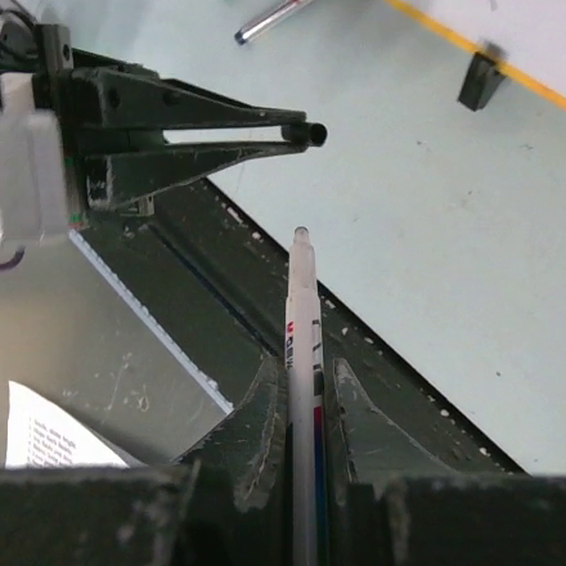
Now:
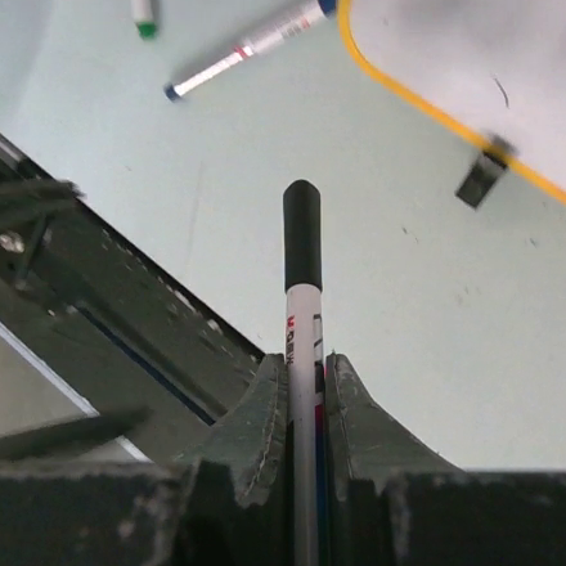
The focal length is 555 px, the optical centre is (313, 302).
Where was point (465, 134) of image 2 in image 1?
[465, 45]
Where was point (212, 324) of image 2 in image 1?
[256, 235]
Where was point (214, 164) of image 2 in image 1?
[268, 96]
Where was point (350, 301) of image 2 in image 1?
[372, 208]
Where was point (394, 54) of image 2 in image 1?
out of view
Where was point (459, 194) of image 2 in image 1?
[460, 99]
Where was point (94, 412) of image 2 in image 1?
[150, 318]
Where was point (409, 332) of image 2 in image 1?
[419, 234]
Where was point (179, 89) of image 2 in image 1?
[246, 35]
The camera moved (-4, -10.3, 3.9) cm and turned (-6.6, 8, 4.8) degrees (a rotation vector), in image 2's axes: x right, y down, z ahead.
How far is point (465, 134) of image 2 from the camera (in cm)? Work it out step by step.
Match in image 1: (465, 45)
Lens distortion: small
Corrected for the turn = (465, 45) rotated by (6.6, -8, -4.8) degrees = (366, -39)
Shift in y = -39 - 134 = -173 px
Pixels from centre = -39 - 302 = -341 px
Depth = (focal length * move down - pixels from centre * move ahead) / shift = (555 * (-10.3) - (-341) * 3.9) / (-173) = (-5716.5 - (-1329.9)) / (-173) = -4386.6 / (-173) = 25.4 cm
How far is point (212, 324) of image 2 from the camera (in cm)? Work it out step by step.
Match in image 1: (256, 235)
Lens distortion: small
Corrected for the turn = (256, 235) rotated by (6.6, -8, -4.8) degrees = (165, 175)
Shift in y = 175 - 324 = -149 px
Pixels from centre = 175 - 302 = -127 px
Depth = (focal length * move down - pixels from centre * move ahead) / shift = (555 * (-10.3) - (-127) * 3.9) / (-149) = (-5716.5 - (-495.3)) / (-149) = -5221.2 / (-149) = 35.0 cm
